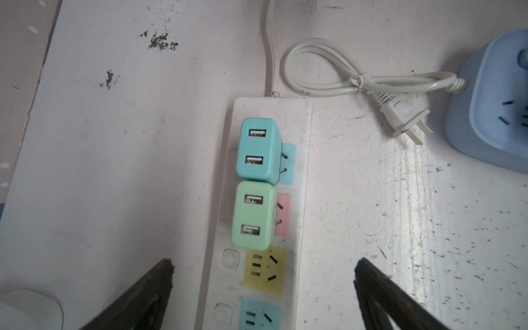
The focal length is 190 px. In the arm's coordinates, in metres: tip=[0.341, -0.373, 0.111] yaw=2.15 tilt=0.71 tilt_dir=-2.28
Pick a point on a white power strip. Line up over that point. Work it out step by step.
White power strip: at (301, 217)
Spot straight below the gripper: (279, 241)
Offset right in the image: about 0.019 m
Offset up in the image: about 0.018 m
Image right, in the arm's axes = (cos(yaw), sin(yaw)) = (cos(2.15), sin(2.15)) = (-0.547, 0.837)
Image up, in the arm's axes = (-sin(yaw), cos(yaw)) = (-0.837, -0.547)
Move = offset right * image right + offset up * image up = 0.019 * (-0.547, 0.837) + 0.018 * (-0.837, -0.547) = (-0.025, 0.006) m
Target = tip + move = (0.341, -0.373) + (-0.025, 0.006) = (0.316, -0.367) m
Distance to move = sqrt((-0.025)^2 + 0.006^2) = 0.026 m
Lined up already (within 0.02 m)? 0.026 >= 0.02, so no
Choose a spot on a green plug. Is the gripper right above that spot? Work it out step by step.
Green plug: at (253, 215)
Spot straight below the gripper: (279, 241)
Offset right in the image: about -0.010 m
Offset up in the image: about 0.022 m
Image right, in the arm's axes = (cos(yaw), sin(yaw)) = (cos(2.15), sin(2.15)) = (-0.547, 0.837)
Image up, in the arm's axes = (-sin(yaw), cos(yaw)) = (-0.837, -0.547)
Move = offset right * image right + offset up * image up = -0.010 * (-0.547, 0.837) + 0.022 * (-0.837, -0.547) = (-0.013, -0.020) m
Target = tip + move = (0.341, -0.373) + (-0.013, -0.020) = (0.328, -0.393) m
Distance to move = sqrt((-0.013)^2 + (-0.020)^2) = 0.024 m
Lined up (within 0.02 m)? 0.024 >= 0.02, so no
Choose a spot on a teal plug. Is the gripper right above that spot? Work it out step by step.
Teal plug: at (257, 149)
Spot straight below the gripper: (279, 241)
Offset right in the image: about -0.007 m
Offset up in the image: about 0.063 m
Image right, in the arm's axes = (cos(yaw), sin(yaw)) = (cos(2.15), sin(2.15)) = (-0.547, 0.837)
Image up, in the arm's axes = (-sin(yaw), cos(yaw)) = (-0.837, -0.547)
Move = offset right * image right + offset up * image up = -0.007 * (-0.547, 0.837) + 0.063 * (-0.837, -0.547) = (-0.049, -0.040) m
Target = tip + move = (0.341, -0.373) + (-0.049, -0.040) = (0.292, -0.413) m
Distance to move = sqrt((-0.049)^2 + (-0.040)^2) = 0.063 m
Lined up (within 0.02 m)? 0.063 >= 0.02, so no
